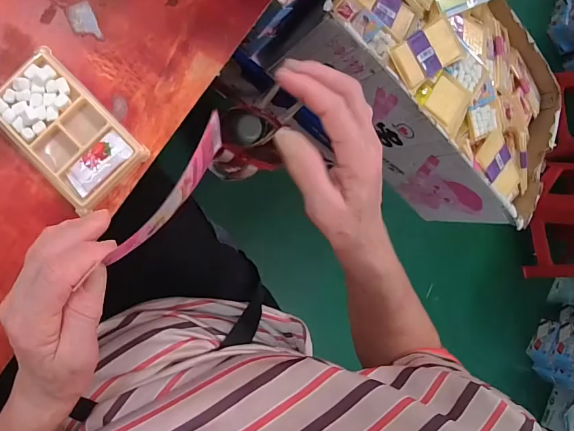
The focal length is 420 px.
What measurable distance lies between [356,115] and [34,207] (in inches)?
10.57

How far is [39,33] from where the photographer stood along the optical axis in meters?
0.302

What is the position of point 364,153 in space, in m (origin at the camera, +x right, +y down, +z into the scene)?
(0.051, -0.038, 0.265)

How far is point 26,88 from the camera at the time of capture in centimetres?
29.0

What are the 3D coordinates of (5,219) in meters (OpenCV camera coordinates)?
(-0.235, 0.006, 0.296)

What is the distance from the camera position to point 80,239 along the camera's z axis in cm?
22.2

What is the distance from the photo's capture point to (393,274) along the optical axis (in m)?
0.334

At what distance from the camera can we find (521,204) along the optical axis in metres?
0.739

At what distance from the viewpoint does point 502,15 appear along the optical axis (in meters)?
0.723

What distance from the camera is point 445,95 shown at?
2.060 ft

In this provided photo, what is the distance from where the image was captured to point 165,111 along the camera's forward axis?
349mm

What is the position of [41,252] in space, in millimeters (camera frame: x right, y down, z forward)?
(-140, 23, 212)

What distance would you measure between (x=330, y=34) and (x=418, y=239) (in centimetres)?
114.5

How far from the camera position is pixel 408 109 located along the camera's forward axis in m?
0.628
